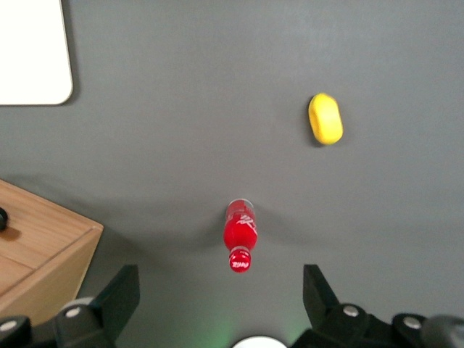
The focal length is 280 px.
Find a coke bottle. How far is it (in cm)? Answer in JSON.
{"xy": [240, 243], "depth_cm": 39.6}
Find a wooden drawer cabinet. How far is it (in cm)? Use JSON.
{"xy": [40, 239], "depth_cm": 42.4}
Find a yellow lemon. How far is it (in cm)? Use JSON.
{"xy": [325, 119], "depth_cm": 44.7}
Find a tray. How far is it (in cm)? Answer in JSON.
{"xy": [32, 51], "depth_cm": 46.3}
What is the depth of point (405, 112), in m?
0.490
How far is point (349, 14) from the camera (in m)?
0.454
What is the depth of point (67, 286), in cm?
47.4
